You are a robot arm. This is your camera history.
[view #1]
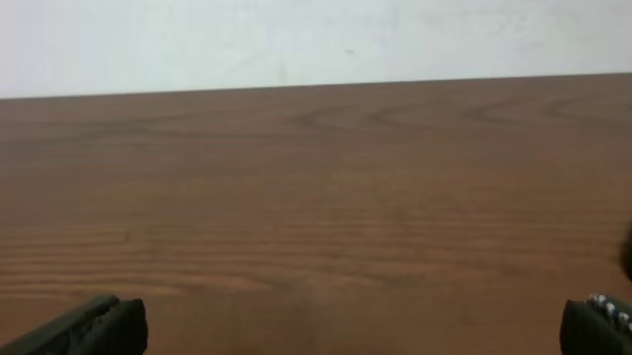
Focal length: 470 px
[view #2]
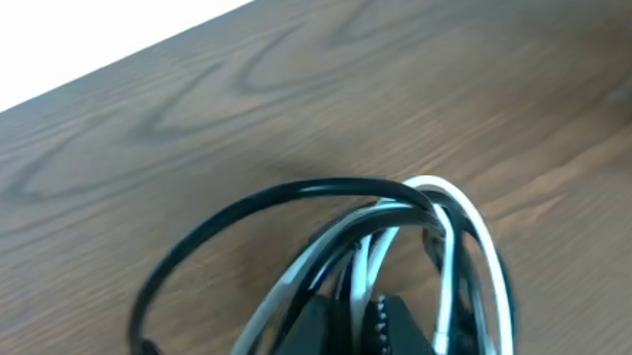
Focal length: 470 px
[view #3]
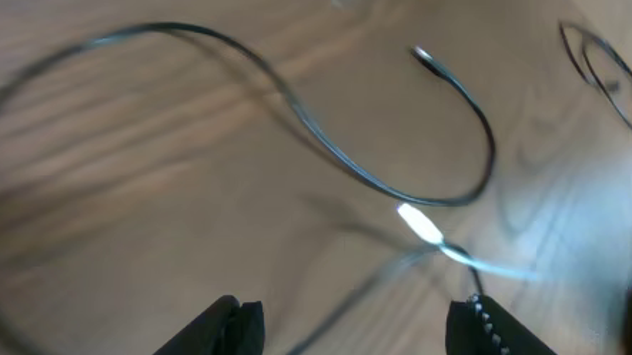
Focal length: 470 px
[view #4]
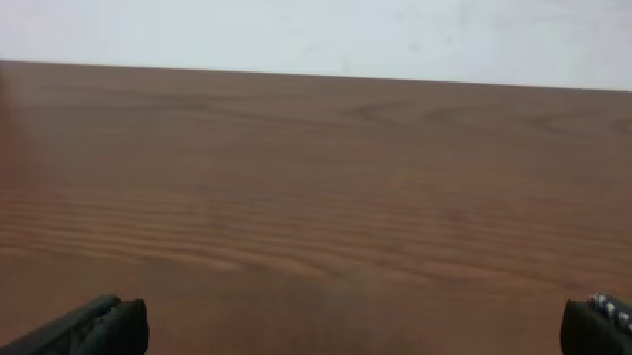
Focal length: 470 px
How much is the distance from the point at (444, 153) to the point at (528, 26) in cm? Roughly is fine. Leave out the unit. 22
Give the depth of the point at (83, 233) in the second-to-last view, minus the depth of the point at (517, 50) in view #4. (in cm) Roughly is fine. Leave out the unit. -32
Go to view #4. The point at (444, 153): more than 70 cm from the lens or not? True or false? False
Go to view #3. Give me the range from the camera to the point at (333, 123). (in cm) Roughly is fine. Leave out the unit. 35
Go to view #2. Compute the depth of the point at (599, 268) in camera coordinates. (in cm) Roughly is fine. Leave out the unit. 30
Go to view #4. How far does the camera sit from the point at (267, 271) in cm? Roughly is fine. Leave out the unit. 33
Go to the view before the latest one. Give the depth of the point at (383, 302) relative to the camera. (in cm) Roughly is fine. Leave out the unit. 30
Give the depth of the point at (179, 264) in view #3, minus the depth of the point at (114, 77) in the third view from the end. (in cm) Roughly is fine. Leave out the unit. -20
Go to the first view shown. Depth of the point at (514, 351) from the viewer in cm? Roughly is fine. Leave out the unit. 27
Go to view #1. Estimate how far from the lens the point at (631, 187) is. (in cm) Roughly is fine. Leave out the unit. 39
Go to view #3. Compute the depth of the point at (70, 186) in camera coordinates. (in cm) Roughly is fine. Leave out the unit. 24
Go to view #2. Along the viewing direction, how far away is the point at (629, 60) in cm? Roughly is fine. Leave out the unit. 39
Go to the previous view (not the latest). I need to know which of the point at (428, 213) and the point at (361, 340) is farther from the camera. point at (428, 213)
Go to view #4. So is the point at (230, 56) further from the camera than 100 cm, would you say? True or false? False
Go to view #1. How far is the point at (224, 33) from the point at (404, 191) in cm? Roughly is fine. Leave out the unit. 32
